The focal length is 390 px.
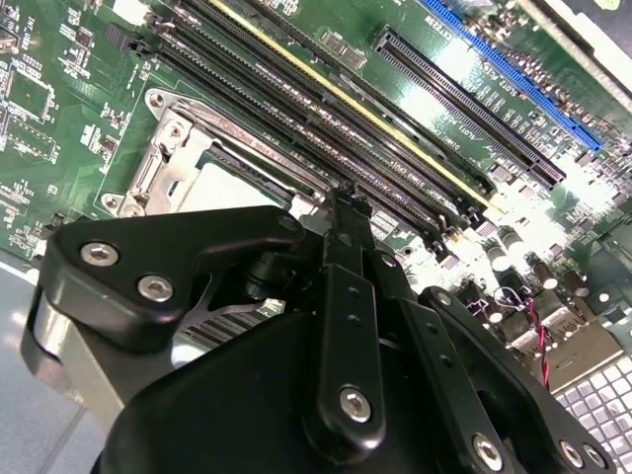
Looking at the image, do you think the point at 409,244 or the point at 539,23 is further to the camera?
the point at 409,244

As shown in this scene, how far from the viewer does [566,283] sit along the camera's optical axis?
0.18 m

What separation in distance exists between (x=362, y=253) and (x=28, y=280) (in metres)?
0.18

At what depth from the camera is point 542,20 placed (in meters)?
0.07

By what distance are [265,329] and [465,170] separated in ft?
0.37

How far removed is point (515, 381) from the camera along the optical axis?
9.4 centimetres

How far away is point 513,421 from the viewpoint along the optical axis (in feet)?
0.29

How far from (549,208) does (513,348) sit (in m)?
0.07

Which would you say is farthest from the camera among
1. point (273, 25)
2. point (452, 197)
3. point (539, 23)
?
point (452, 197)

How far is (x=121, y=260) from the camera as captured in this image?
73 mm

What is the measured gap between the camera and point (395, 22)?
0.14 meters

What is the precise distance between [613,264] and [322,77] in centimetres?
14.9

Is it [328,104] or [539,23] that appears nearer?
[539,23]

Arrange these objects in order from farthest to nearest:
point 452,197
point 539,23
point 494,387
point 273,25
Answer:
point 452,197 > point 273,25 > point 494,387 > point 539,23

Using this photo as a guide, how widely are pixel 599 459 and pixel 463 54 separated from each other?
126 millimetres

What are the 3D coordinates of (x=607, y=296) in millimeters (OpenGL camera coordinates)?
(129, -27, -170)

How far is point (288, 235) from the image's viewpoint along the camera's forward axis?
108mm

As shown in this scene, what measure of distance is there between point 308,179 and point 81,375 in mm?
116

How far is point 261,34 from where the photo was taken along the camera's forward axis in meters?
0.14

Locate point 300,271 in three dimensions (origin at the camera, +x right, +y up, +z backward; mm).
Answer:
(-4, -10, -112)

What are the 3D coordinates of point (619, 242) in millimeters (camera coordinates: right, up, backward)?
(131, -3, -165)

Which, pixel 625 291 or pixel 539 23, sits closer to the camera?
pixel 539 23

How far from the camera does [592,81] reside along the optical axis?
0.08 metres
